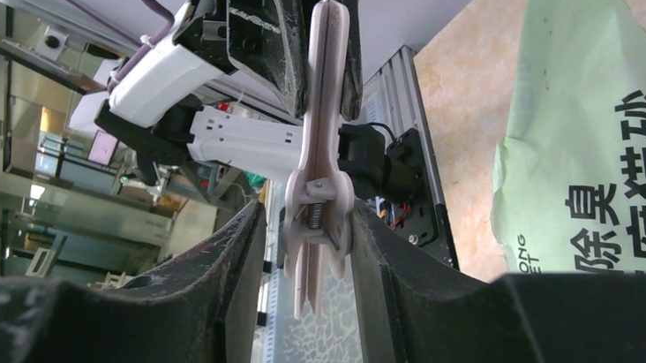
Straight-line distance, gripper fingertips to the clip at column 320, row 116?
Roughly 39 mm.
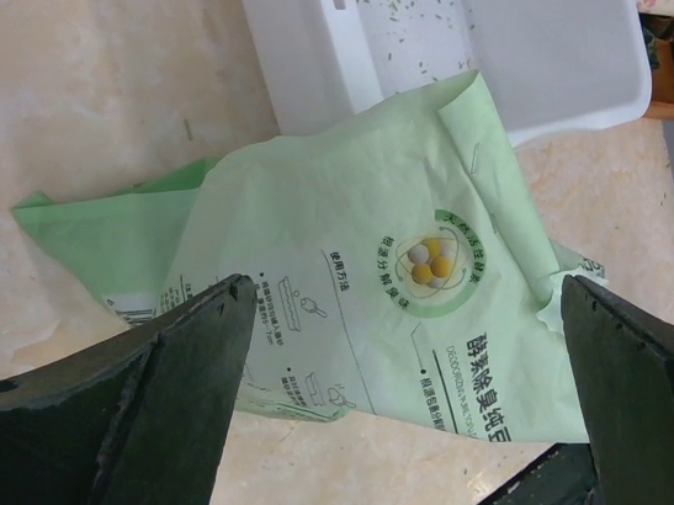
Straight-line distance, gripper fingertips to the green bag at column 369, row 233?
Roughly 76 mm.
